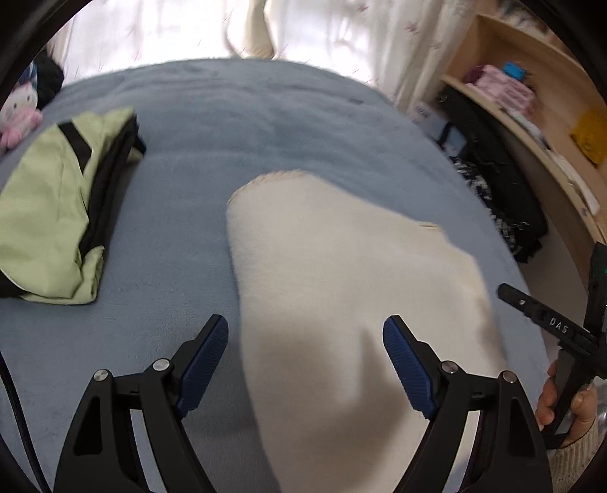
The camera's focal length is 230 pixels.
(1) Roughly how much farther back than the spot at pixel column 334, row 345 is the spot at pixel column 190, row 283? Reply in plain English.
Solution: The camera's distance to the spot at pixel column 190, row 283 is greater than its distance to the spot at pixel column 334, row 345 by 6.4 cm.
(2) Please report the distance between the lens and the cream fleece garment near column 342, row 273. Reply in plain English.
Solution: The cream fleece garment near column 342, row 273 appears at a camera distance of 16.3 cm.
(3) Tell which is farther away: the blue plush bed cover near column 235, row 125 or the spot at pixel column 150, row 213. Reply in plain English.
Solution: From the camera's viewpoint, the farther of the blue plush bed cover near column 235, row 125 and the spot at pixel column 150, row 213 is the blue plush bed cover near column 235, row 125.
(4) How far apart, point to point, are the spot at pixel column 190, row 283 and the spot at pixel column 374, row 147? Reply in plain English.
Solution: From the spot at pixel column 190, row 283 to the spot at pixel column 374, row 147 it is 42.9 cm.
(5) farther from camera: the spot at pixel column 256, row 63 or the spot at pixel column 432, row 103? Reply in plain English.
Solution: Of the spot at pixel column 256, row 63 and the spot at pixel column 432, row 103, the more distant from the viewpoint is the spot at pixel column 432, row 103.
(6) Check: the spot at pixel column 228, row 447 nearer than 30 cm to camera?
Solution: yes
